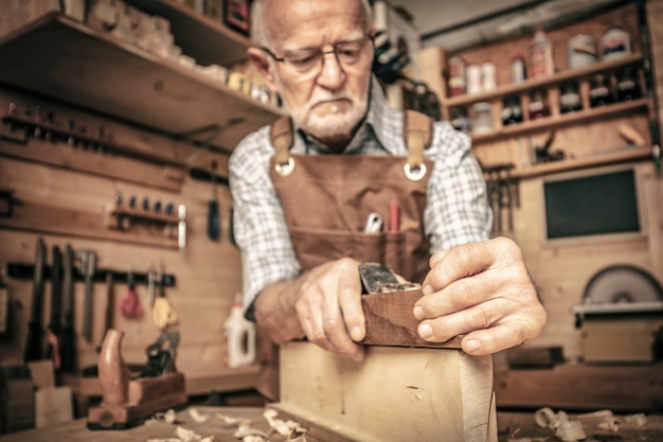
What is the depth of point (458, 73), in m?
3.76
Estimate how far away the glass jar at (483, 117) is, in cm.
359.2
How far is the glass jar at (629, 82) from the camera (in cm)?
310.4
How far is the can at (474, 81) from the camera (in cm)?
368.6
